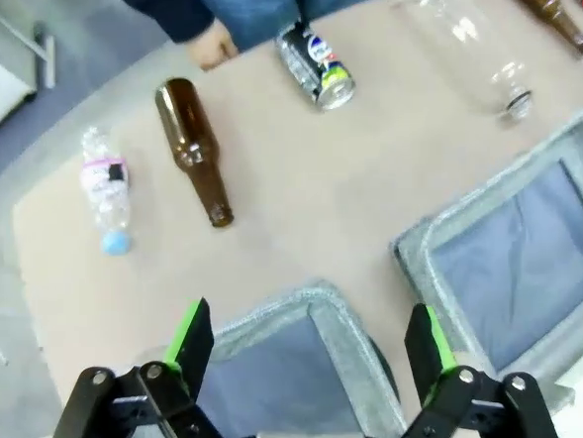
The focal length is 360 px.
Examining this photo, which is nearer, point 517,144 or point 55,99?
point 517,144

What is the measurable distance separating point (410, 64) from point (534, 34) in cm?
21.8

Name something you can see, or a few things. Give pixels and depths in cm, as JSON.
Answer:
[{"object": "small plastic bottle", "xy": [105, 188], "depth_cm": 39.2}, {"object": "dark can", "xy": [316, 63], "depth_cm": 35.9}]

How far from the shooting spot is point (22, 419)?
1.028 metres

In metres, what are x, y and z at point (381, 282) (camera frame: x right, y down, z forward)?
(0.089, 0.062, 0.342)

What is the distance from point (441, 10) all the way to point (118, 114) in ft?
4.107

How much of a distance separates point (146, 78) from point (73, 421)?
1.483m

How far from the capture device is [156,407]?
0.264 ft

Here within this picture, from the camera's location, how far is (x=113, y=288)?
38.5 centimetres

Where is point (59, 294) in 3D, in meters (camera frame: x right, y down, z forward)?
(-0.295, 0.096, 0.386)

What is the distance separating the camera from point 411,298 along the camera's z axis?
0.334 m

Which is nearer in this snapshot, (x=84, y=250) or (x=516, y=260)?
(x=516, y=260)

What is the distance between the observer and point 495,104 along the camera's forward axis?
36.7cm

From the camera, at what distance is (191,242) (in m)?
0.380

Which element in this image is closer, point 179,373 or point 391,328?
point 179,373

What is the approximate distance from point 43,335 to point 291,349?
1.072 feet

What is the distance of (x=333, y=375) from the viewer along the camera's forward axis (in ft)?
0.992

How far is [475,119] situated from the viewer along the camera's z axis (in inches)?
14.38
